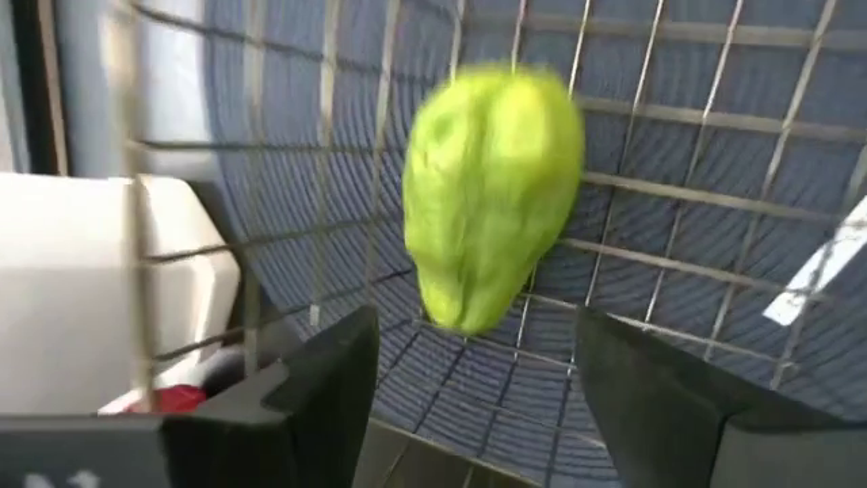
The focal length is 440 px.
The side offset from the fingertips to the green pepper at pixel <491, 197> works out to 7 mm right.
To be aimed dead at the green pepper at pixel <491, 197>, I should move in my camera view up.
